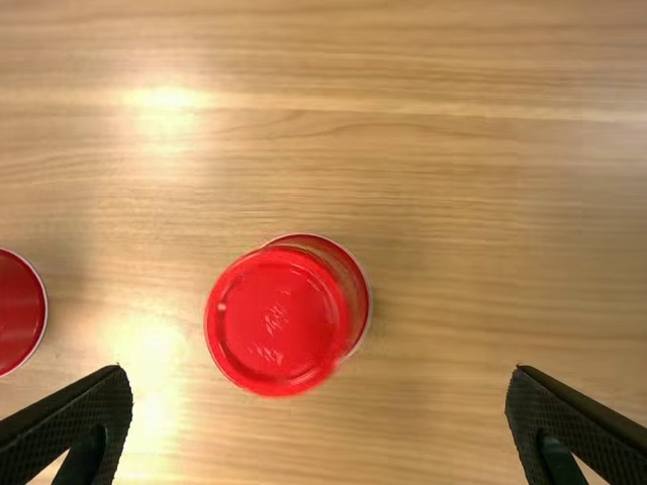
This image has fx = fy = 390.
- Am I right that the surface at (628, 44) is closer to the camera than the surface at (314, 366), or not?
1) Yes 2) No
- 2
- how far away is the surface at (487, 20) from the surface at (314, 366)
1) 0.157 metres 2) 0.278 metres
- 2
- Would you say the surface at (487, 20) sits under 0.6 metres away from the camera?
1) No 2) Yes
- 2
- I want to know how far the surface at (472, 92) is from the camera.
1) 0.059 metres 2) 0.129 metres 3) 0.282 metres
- 3
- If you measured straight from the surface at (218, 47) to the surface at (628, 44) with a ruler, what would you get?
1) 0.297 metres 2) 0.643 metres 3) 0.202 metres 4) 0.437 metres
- 1
